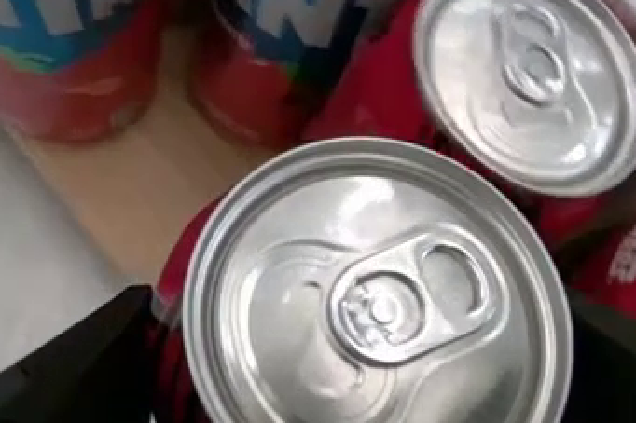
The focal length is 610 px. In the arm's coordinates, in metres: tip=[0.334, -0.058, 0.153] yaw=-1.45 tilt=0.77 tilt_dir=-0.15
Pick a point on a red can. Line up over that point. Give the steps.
Red can: at (372, 306)
Going straight down, the gripper lands at: (340, 327)
Error right in the picture ≈ -0.005 m, ignoring height (the point only appears right of the landing spot because of the viewpoint)
Error up in the picture ≈ -0.003 m
Picture right, in the arm's axes = (cos(yaw), sin(yaw)) = (cos(-1.45), sin(-1.45)) = (0.121, -0.993)
Picture up, in the arm's axes = (-sin(yaw), cos(yaw)) = (0.993, 0.121)
Move = error right · picture right + error up · picture up = -0.005 · (0.121, -0.993) + (-0.003) · (0.993, 0.121) = (-0.004, 0.005) m
New position = tip + move = (0.334, -0.058) + (-0.004, 0.005) = (0.330, -0.053) m
Distance to move = √((-0.004)² + 0.005²) = 0.006 m
Already lined up (within 0.02 m)? 0.006 < 0.02, so yes
